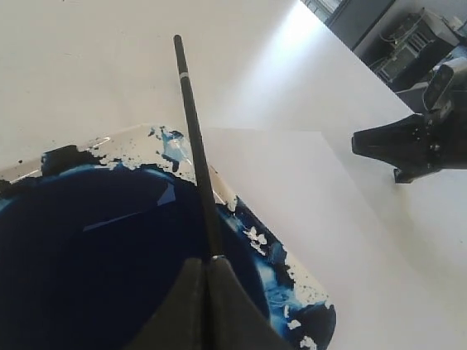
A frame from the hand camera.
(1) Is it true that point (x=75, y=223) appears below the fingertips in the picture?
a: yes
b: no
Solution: b: no
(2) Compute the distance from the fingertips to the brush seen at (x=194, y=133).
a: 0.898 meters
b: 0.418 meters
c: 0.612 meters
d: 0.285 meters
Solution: d: 0.285 meters
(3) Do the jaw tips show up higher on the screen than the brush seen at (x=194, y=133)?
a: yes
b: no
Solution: b: no
